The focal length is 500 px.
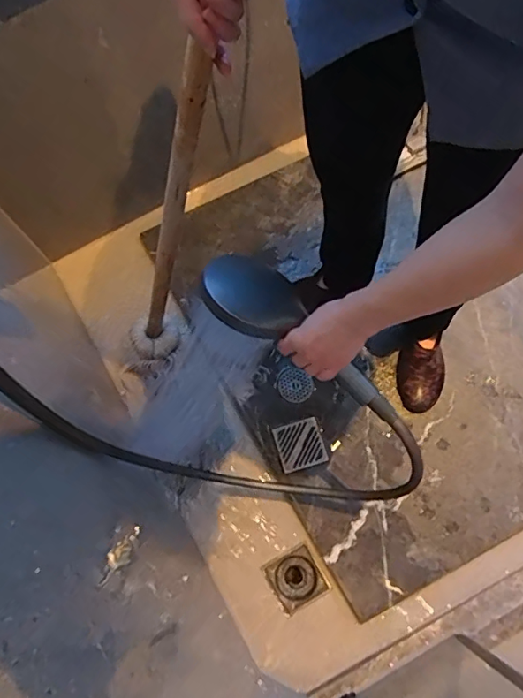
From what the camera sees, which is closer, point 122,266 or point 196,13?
point 196,13

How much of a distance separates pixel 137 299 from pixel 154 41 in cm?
48.2

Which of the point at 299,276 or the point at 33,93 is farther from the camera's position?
the point at 299,276

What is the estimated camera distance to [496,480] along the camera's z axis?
949mm

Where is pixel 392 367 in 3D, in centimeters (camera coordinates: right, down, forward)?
(26.7, 3.9, 101.5)

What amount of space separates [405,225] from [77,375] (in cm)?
78.5

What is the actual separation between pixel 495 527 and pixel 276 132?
36.44 inches

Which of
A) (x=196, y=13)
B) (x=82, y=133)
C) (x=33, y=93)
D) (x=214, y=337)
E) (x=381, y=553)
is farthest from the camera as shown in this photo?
(x=214, y=337)

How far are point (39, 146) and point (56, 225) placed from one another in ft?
0.571

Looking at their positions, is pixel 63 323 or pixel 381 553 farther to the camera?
pixel 63 323

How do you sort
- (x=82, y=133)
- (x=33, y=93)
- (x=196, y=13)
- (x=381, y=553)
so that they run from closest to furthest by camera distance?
(x=196, y=13)
(x=33, y=93)
(x=82, y=133)
(x=381, y=553)

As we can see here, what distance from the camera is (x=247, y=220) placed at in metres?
1.115

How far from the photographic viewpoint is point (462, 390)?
1.020m

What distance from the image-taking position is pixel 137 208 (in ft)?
3.515

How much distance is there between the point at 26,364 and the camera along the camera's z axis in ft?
3.321

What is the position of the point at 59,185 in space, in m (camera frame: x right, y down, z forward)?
(-0.353, -0.287, 0.872)

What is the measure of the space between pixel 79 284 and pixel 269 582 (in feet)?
2.390

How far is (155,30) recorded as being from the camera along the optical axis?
2.608 feet

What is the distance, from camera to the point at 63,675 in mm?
310

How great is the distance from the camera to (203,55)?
0.454m

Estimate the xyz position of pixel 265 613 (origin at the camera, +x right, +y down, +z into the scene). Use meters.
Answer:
(0.007, 0.492, 0.927)

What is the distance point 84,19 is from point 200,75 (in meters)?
0.364

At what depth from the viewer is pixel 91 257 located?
43.22 inches
